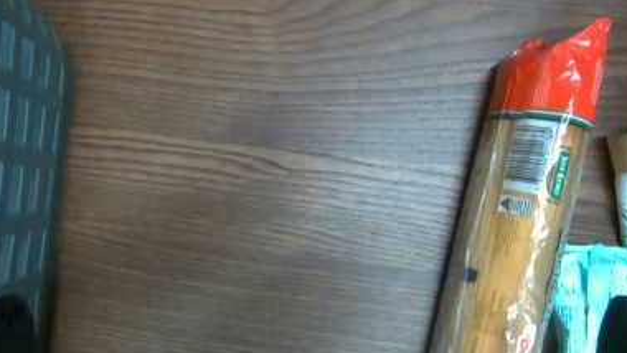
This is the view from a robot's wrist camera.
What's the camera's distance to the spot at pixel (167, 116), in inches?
14.7 in
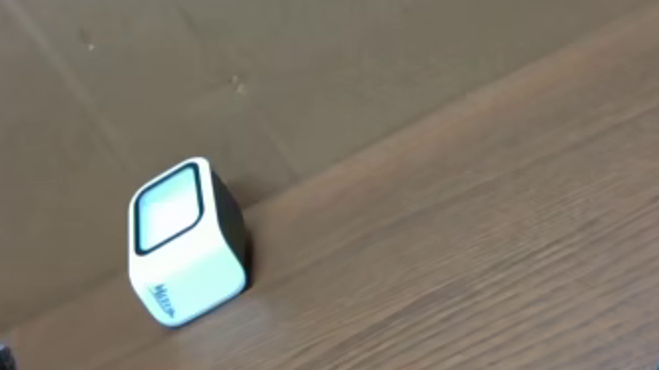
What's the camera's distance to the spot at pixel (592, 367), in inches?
12.3 in
